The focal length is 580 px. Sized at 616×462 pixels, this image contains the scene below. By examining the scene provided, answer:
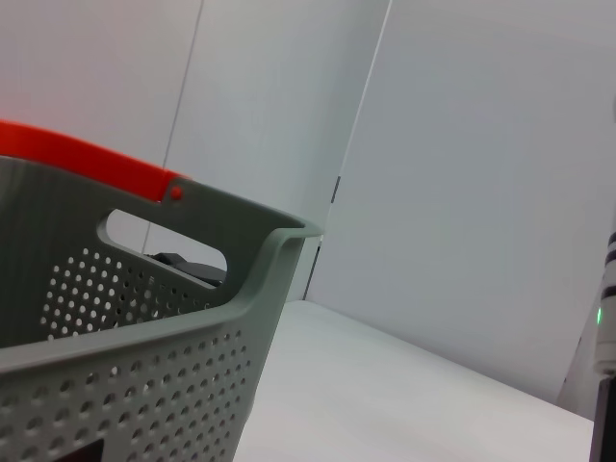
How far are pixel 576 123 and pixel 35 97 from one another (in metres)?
0.658

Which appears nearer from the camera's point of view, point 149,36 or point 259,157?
point 149,36

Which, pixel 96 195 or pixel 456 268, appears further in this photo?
pixel 456 268

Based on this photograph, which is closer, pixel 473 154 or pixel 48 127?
pixel 48 127

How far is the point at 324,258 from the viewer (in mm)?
920

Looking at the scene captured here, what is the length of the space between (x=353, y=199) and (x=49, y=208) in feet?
1.785

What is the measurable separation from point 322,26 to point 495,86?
25.8cm

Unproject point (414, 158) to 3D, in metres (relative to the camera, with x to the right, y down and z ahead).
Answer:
(0.166, -0.113, 0.865)

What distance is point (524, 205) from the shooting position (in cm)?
80.6

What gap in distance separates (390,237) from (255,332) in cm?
60.5

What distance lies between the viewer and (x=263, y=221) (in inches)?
14.12

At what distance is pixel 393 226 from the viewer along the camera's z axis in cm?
87.7

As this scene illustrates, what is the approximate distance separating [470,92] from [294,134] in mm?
267

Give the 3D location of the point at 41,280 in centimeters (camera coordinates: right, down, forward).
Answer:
(-18.9, 3.3, 43.0)

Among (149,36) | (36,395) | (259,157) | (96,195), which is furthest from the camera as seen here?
(259,157)

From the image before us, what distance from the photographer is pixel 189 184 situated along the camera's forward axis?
1.280ft

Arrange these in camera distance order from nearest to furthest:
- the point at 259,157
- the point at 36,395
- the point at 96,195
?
the point at 36,395, the point at 96,195, the point at 259,157

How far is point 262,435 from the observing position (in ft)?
1.545

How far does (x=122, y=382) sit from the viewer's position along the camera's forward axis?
0.214 meters

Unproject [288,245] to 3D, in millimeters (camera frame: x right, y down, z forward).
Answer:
(-6, 5, 286)

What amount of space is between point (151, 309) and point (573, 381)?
0.617 m

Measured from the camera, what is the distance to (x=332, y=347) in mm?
727

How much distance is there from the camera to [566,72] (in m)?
0.786
